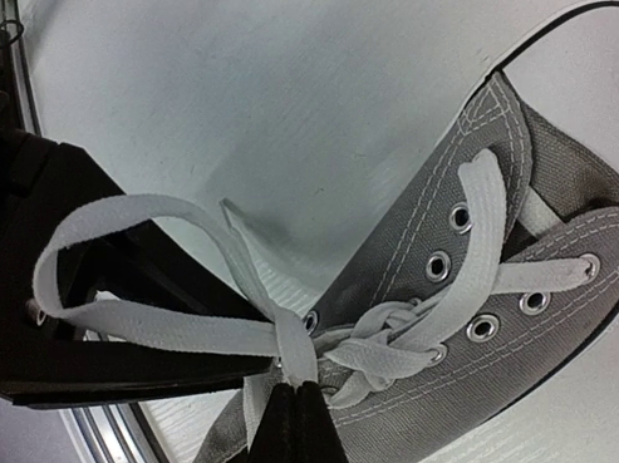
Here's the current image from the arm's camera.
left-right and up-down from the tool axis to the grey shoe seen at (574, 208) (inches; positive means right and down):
[+3.0, -1.3]
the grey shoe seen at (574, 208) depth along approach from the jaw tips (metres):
0.029
